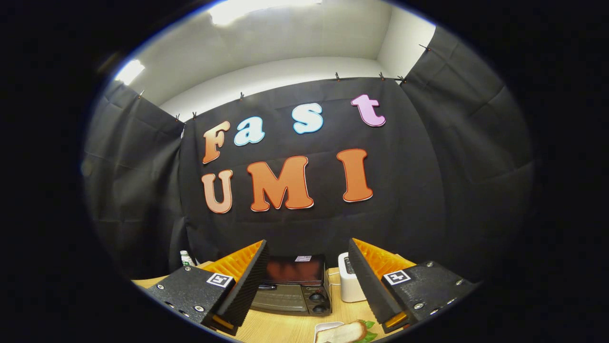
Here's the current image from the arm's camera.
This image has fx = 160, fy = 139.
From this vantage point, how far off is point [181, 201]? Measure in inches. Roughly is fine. about 34 in
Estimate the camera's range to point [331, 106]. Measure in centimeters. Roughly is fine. about 87 cm
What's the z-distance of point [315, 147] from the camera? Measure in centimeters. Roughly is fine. about 82 cm
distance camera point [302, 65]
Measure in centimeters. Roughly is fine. about 165 cm
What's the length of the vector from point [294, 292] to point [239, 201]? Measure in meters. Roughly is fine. about 0.68 m
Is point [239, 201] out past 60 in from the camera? no
